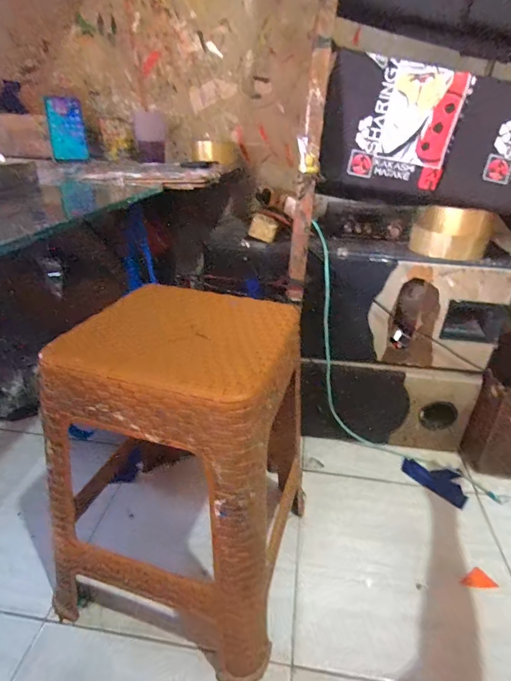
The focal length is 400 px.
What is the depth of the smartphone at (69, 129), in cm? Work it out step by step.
Edge pixels: (60, 96), (72, 161)
True size across the view ~ 15.2 cm
Size in the image = sqrt((72 - 60)**2 + (161 - 96)**2) = 66 px
Depth = focal length * true size / size in the image = 400 * 15.2 / 66 = 92.1 cm
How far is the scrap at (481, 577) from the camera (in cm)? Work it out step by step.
Edge pixels: (461, 582), (496, 582)
True size across the view ~ 6.4 cm
Size in the image = 496 - 461 = 35 px
Depth = focal length * true size / size in the image = 400 * 6.4 / 35 = 73.1 cm
